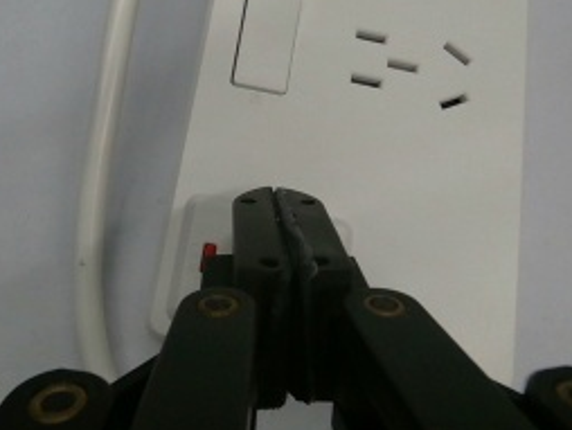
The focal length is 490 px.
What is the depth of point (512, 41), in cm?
13.1
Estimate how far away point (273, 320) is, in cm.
8.0
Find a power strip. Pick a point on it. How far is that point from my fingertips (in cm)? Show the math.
Where the fingertips would meet: pixel (284, 236), depth ≈ 11.2 cm
Power strip: pixel (395, 127), depth ≈ 12.2 cm
Forward = object depth - fingertip depth = 12.2 - 11.2 = 1.0 cm
Right of the fingertips ≈ 2.9 cm
Down from the fingertips ≈ -2.7 cm
Distance = √(forward² + right² + down²) = √(1.0² + 2.9² + (-2.7)²) = 4.1 cm
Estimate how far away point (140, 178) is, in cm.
13.9
